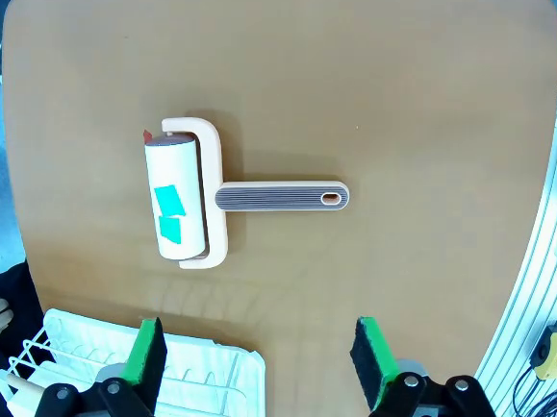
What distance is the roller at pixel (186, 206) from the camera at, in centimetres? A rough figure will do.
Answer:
28 centimetres
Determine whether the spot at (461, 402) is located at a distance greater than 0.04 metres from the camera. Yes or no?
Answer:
Yes
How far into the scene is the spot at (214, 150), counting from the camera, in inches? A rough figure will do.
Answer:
11 inches
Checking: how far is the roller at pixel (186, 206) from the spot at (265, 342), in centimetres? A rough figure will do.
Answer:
20 centimetres
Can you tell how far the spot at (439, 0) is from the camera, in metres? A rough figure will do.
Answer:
0.24 metres
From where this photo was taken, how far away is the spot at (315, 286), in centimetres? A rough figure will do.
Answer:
35 centimetres
